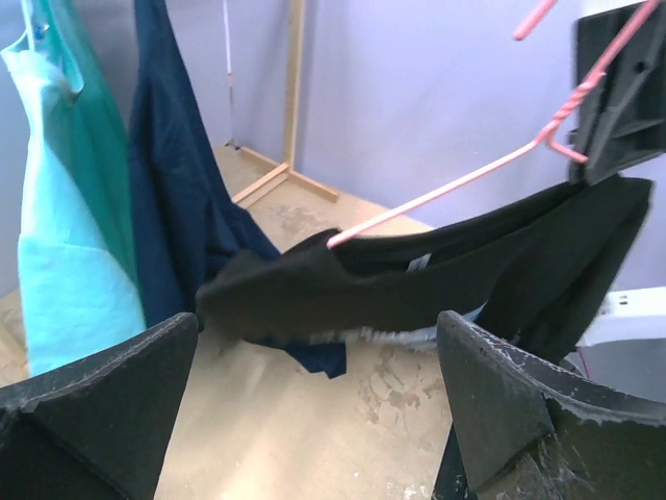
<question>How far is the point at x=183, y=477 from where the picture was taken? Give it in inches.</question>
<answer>19.5 inches.</answer>
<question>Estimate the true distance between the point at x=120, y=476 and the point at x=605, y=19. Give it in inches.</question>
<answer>14.4 inches.</answer>
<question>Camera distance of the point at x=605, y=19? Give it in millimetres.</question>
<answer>276 millimetres.</answer>
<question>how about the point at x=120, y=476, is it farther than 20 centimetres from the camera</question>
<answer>No.</answer>
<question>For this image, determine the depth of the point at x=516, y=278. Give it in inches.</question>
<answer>14.2 inches.</answer>
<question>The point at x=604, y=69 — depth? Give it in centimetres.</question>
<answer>27.6 centimetres.</answer>
